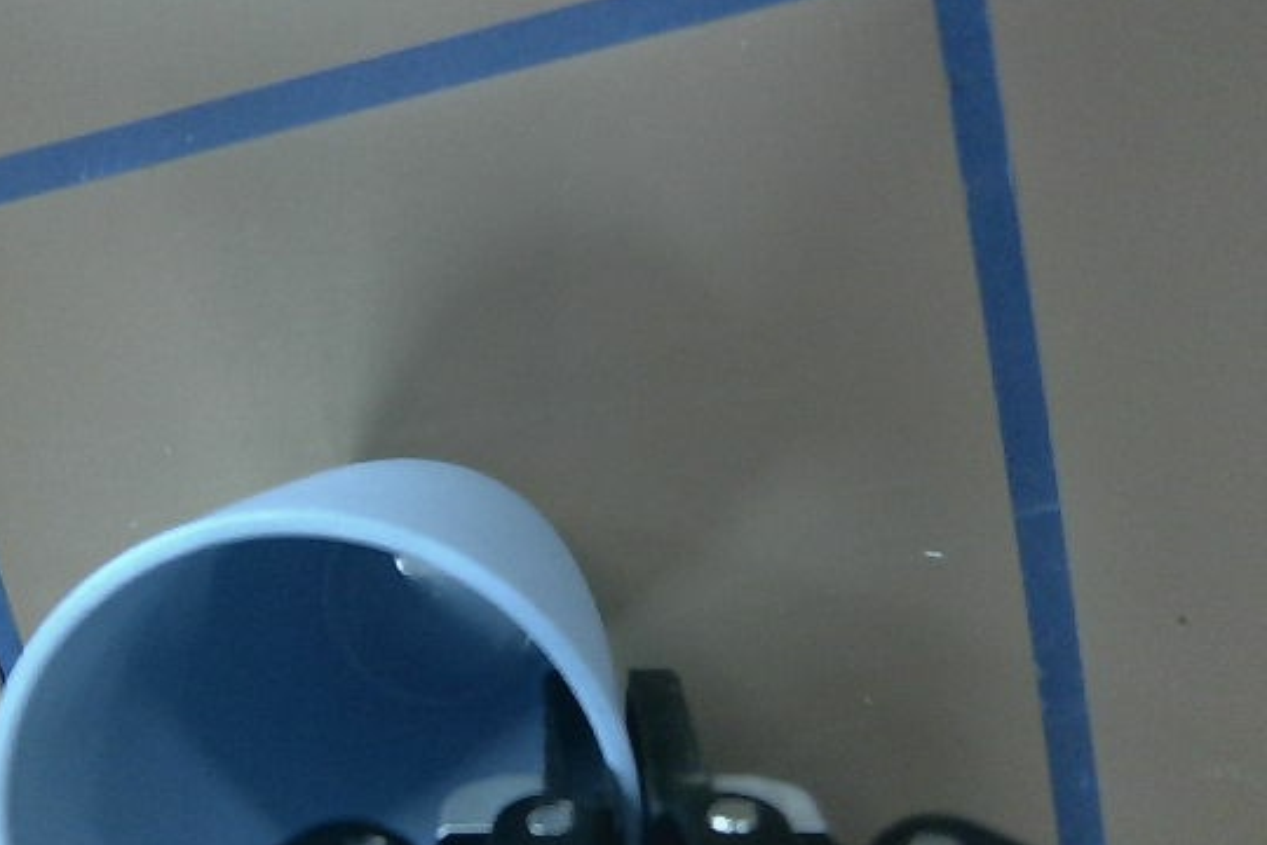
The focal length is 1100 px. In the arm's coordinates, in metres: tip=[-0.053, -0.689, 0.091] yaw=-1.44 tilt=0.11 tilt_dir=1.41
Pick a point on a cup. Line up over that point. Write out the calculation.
Cup: pixel (324, 651)
Going straight down, the gripper lands at: (614, 739)
Offset right in the picture ≈ -0.066 m
Offset up in the picture ≈ -0.012 m (measured in the arm's xy plane; from this camera angle, the point appears above the landing spot)
Picture right, in the arm's axes = (cos(yaw), sin(yaw)) = (cos(-1.44), sin(-1.44)) = (0.130, -0.991)
Picture up, in the arm's axes = (-sin(yaw), cos(yaw)) = (0.991, 0.130)
Move = offset right × picture right + offset up × picture up = -0.066 × (0.130, -0.991) + (-0.012) × (0.991, 0.130) = (-0.020, 0.064) m
New position = tip + move = (-0.053, -0.689) + (-0.020, 0.064) = (-0.073, -0.625) m
Distance to move = √((-0.020)² + 0.064²) = 0.067 m
Lined up before the move (within 0.02 m)? 0.067 ≥ 0.02, so no
